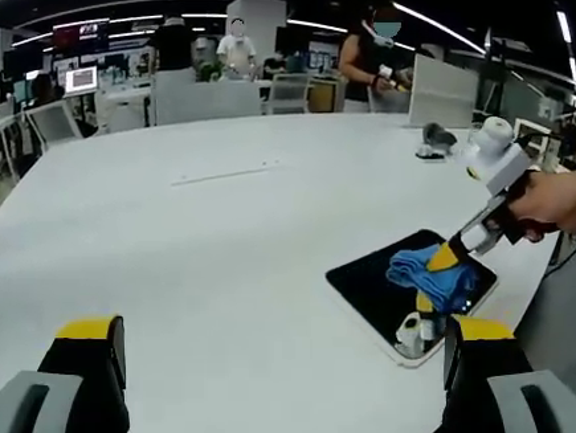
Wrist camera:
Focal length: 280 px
the spot at pixel x=49, y=303 camera depth = 26 centimetres
extra camera distance the spot at pixel x=195, y=138 compared to the spot at pixel x=323, y=306 = 62 centimetres
far object the spot at pixel x=111, y=81 vs the spot at pixel x=98, y=310 = the spot at pixel x=111, y=81
